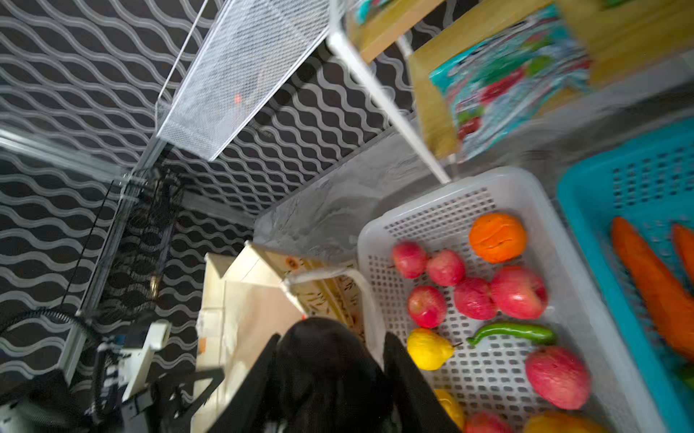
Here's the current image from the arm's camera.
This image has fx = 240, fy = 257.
pixel (177, 61) z distance from camera	48.4 cm.
distance between pixel (177, 61) and pixel (268, 354)	59.5 cm.
distance camera to pixel (445, 105)	33.0 cm.
greater camera distance (pixel (563, 383), pixel (439, 384))	Pixel (439, 384).
farther one between pixel (399, 183) and pixel (159, 333)	Pixel (399, 183).
camera depth of pixel (268, 354)	8.0 cm.
